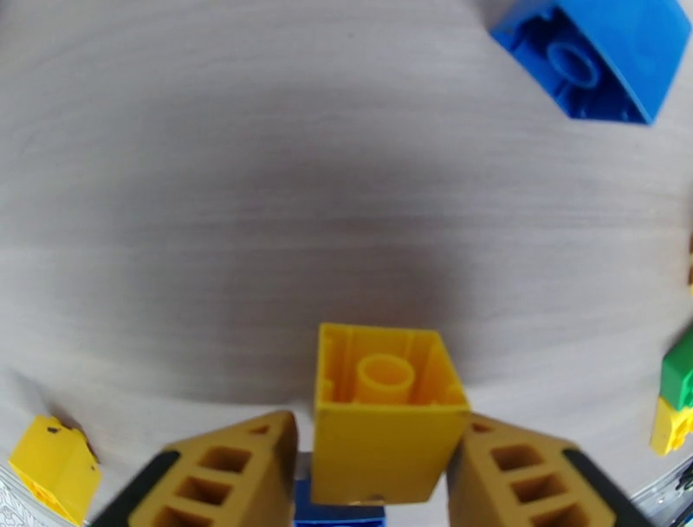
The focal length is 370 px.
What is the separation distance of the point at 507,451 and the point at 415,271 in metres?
0.050

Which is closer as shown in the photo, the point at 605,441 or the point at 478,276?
the point at 478,276

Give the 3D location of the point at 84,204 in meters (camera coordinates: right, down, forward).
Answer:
(-0.079, -0.013, 0.077)

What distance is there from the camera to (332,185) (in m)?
0.082

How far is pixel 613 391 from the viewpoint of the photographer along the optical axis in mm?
117

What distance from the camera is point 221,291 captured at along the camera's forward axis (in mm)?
89

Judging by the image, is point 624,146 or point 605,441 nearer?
point 624,146

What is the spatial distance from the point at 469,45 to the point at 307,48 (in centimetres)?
3.8

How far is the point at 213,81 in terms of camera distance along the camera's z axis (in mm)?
71

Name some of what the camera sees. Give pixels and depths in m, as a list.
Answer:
- yellow brick (385, 416): 0.065 m
- upturned blue brick (588, 51): 0.050 m

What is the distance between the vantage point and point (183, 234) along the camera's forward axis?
0.083 meters

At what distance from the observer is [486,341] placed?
0.100 m

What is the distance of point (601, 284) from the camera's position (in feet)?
0.320

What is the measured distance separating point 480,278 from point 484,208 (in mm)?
19

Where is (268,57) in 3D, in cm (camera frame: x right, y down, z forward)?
(-2.2, -4.4, 7.1)

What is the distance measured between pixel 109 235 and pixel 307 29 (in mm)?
75

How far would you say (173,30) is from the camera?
6.6cm
